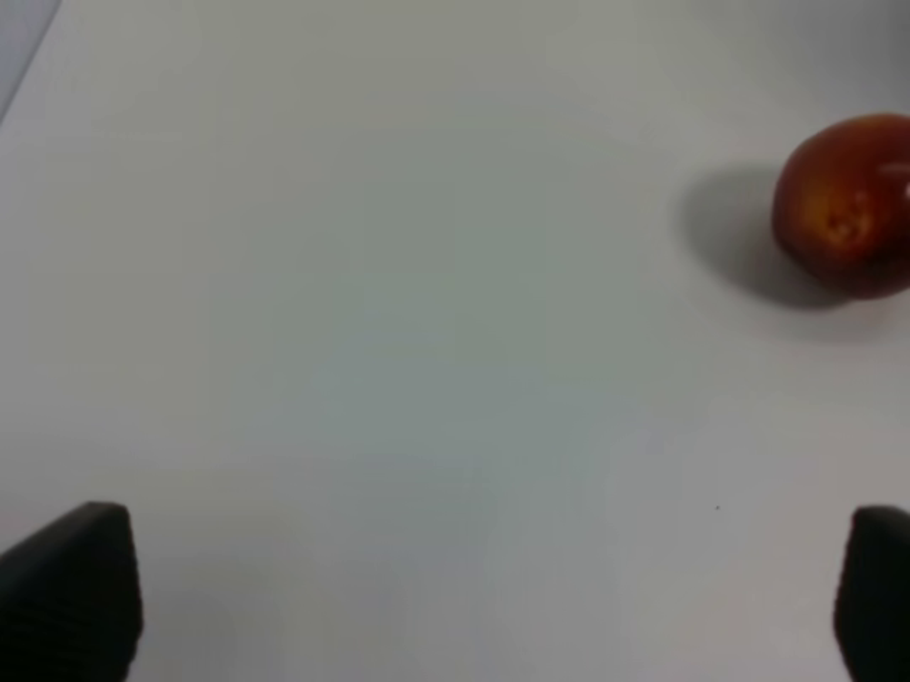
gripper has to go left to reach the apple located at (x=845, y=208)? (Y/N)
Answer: N
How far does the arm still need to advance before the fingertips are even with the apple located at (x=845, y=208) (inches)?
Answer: 9.6 inches
